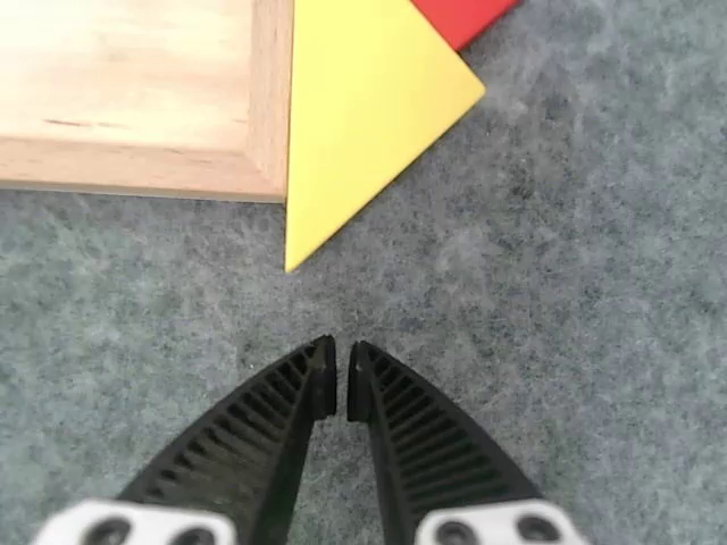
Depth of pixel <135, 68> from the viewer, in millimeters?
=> 130 mm
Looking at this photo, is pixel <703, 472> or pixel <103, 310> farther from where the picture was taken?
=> pixel <703, 472>
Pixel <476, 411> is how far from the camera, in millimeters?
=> 140 mm
